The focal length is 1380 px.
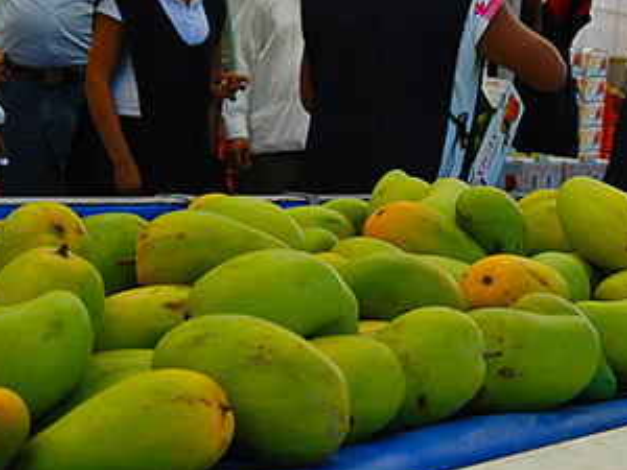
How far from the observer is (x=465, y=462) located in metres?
1.17

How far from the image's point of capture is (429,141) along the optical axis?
3.17 m

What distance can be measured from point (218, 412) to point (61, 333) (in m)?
0.13

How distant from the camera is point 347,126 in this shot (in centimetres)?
321

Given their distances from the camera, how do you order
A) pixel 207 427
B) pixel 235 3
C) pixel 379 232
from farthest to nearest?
pixel 235 3 > pixel 379 232 > pixel 207 427

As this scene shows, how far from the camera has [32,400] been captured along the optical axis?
1.01 meters

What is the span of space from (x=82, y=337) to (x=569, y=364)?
0.52m

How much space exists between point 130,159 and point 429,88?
2.99 feet

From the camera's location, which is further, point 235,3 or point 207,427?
point 235,3

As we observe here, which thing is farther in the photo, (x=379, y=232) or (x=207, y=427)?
(x=379, y=232)

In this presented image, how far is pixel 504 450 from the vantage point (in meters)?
1.22

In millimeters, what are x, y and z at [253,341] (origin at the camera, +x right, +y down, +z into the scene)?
(-45, 81, 1054)

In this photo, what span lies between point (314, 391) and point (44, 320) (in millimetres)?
209

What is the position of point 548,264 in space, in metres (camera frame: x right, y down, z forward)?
(0.27, 0.03, 1.59)

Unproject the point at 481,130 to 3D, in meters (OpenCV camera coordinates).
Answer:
(0.42, -0.26, 3.39)

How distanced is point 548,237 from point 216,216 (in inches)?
22.6

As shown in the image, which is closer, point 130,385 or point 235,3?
point 130,385

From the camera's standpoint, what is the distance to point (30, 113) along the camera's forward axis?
4.06 m

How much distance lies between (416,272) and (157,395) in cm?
41

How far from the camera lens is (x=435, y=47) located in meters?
3.09

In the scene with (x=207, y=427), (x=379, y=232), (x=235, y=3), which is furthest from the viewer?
(x=235, y=3)

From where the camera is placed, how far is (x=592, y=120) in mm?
8133

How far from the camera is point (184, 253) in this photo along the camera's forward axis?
4.41ft
